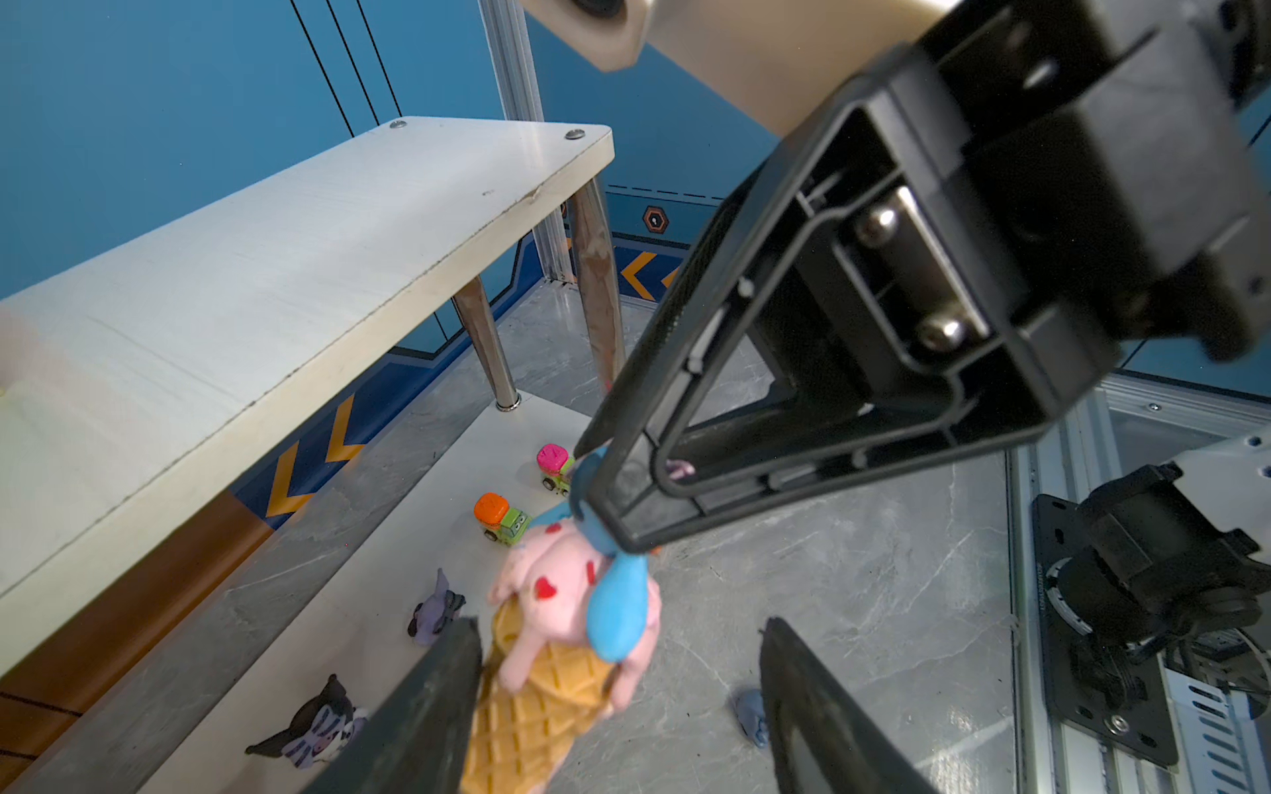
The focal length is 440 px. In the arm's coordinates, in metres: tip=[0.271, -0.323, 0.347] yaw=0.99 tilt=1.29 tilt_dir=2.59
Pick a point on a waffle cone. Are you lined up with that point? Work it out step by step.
Waffle cone: pixel (543, 701)
Spot straight below the gripper: (622, 640)
Offset right in the image ≈ -0.014 m
Offset up in the image ≈ -0.011 m
Image right, in the arm's axes = (cos(yaw), sin(yaw)) = (cos(0.99), sin(0.99)) = (0.549, 0.836)
Image up, in the arm's axes = (-sin(yaw), cos(yaw)) = (-0.836, 0.549)
Move = offset right × image right + offset up × image up = -0.014 × (0.549, 0.836) + (-0.011) × (-0.836, 0.549) = (0.002, -0.018) m
Target = tip + move = (0.271, -0.323) + (0.002, -0.018) = (0.273, -0.341) m
Distance to move = √(0.002² + (-0.018)²) = 0.018 m
Lined up (within 0.02 m)? 0.018 < 0.02, so yes
